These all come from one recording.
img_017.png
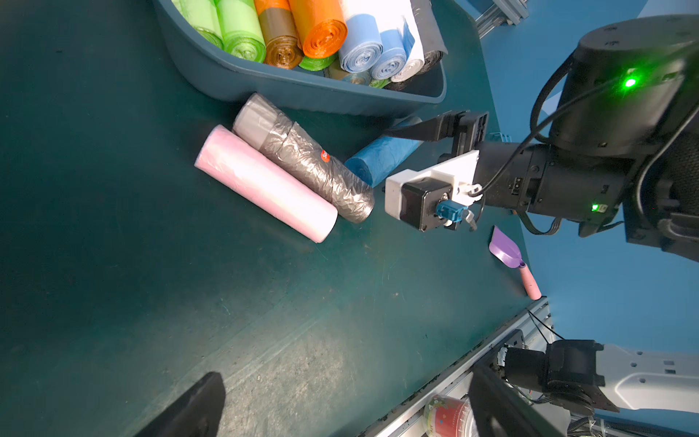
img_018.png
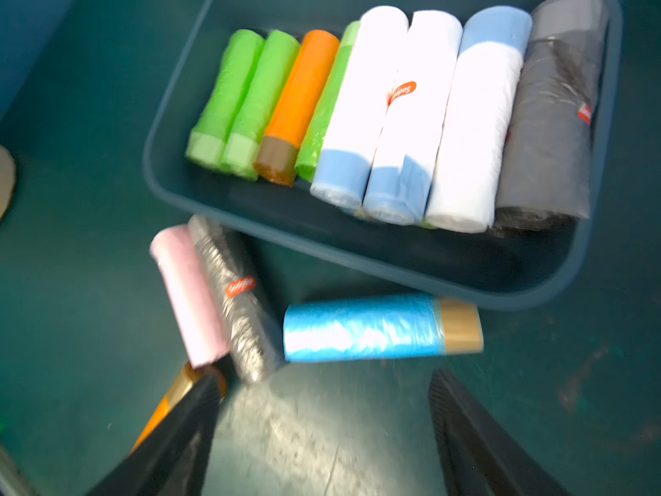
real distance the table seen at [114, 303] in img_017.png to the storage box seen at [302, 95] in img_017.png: 21.9 centimetres.
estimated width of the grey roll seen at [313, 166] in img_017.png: 3.9 centimetres.
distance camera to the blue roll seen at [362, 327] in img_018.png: 21.5 centimetres.
